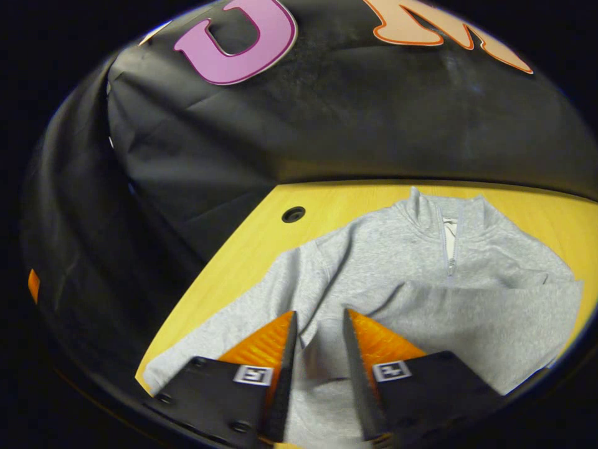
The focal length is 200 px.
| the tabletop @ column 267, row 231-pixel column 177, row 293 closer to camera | tabletop @ column 267, row 231 |
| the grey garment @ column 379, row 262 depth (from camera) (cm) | 24 |
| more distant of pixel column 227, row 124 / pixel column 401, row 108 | pixel column 227, row 124 |
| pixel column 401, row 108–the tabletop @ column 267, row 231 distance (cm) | 38 |
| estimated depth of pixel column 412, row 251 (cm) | 22 |
